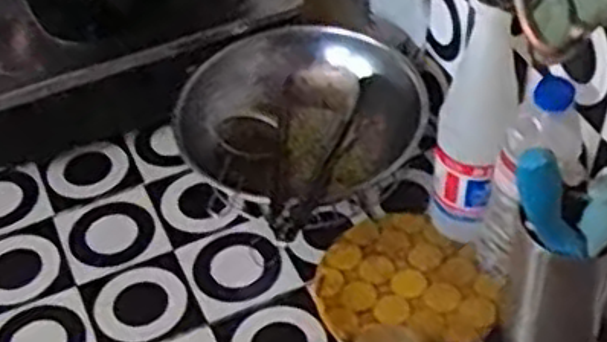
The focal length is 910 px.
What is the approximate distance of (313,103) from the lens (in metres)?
0.96

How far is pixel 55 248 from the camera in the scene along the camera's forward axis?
2.953 feet

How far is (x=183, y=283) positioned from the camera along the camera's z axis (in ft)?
2.85

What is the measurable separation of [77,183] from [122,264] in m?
0.12

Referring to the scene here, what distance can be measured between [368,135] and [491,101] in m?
0.17

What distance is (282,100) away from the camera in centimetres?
95.7

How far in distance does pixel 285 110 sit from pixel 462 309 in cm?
27.3

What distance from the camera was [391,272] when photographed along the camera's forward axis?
0.86 m

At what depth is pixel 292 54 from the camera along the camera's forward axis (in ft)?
3.13

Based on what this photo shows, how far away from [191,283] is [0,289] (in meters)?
0.18

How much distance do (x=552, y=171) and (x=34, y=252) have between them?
540 millimetres

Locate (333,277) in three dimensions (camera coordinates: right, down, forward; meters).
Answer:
(0.028, 0.101, 0.861)

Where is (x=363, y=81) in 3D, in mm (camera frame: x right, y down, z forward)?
(63, -92, 942)

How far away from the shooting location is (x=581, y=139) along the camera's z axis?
72.0 centimetres

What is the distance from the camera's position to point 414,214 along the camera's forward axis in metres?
0.90

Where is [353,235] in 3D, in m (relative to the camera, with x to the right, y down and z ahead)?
(0.049, 0.064, 0.888)

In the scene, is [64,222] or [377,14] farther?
[377,14]

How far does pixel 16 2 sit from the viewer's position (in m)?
0.97

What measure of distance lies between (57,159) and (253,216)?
0.759 feet

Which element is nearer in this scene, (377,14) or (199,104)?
(199,104)
